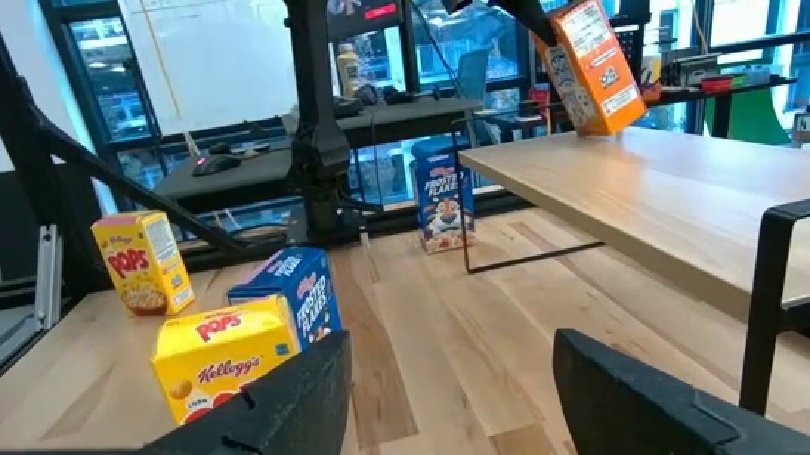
1. I need to know whether the orange box at (x=589, y=68) is less than 30 centimeters from the hand's fingertips.
Nope.
